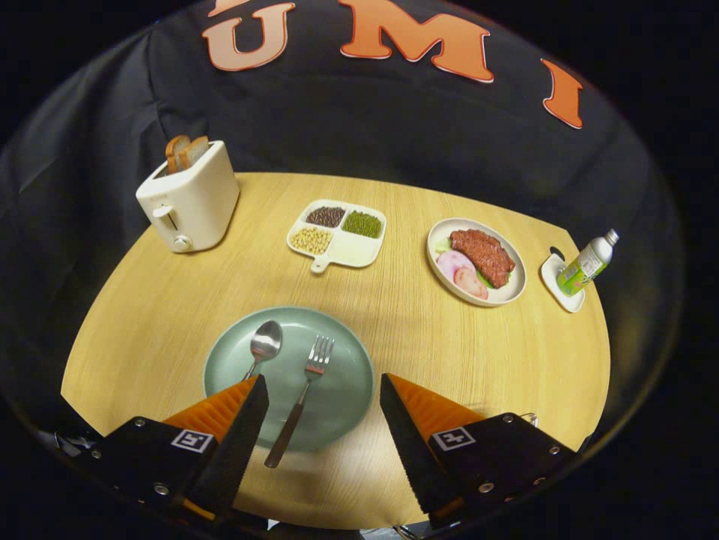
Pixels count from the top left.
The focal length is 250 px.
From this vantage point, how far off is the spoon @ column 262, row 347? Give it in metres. 0.269 m
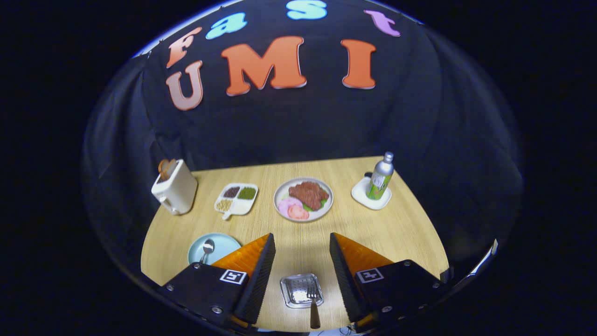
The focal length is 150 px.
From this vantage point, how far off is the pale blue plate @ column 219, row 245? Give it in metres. 0.370 m
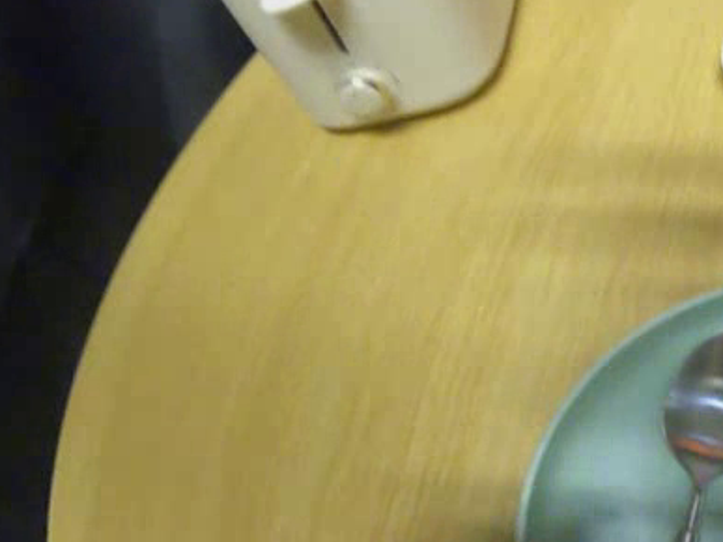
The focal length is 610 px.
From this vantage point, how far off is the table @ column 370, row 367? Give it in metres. 0.289 m
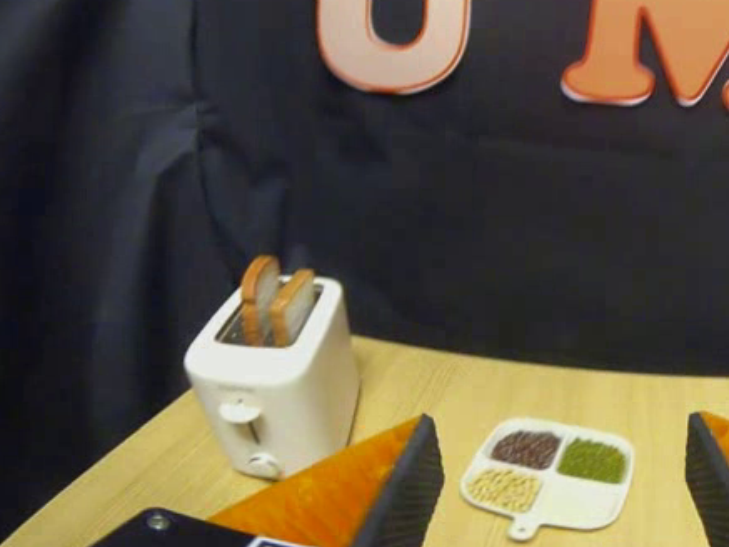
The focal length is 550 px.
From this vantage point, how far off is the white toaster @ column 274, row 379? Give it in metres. 0.468 m
